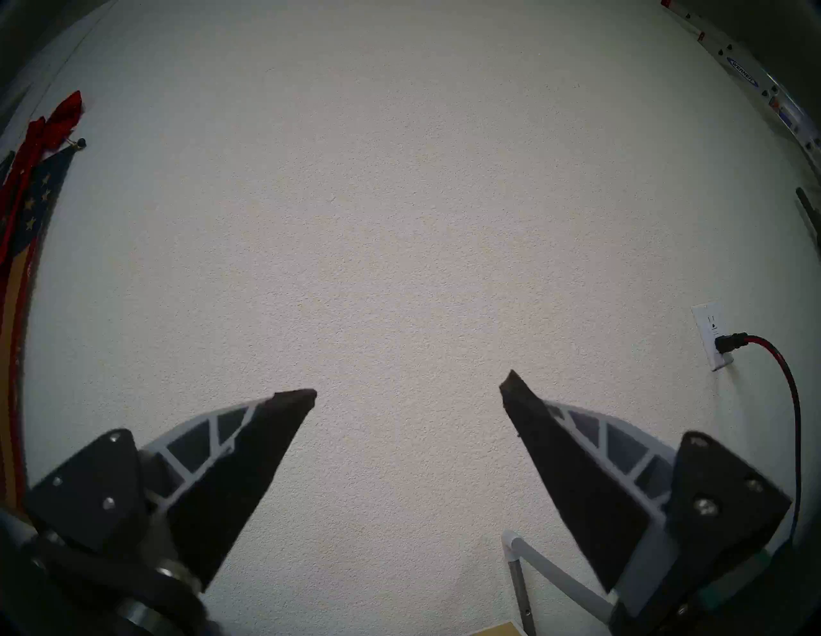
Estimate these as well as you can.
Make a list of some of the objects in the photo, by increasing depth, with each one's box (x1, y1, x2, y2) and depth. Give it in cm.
- gray metal tube: [503, 531, 614, 624]; 23.4 cm
- white power outlet: [691, 301, 733, 371]; 44.9 cm

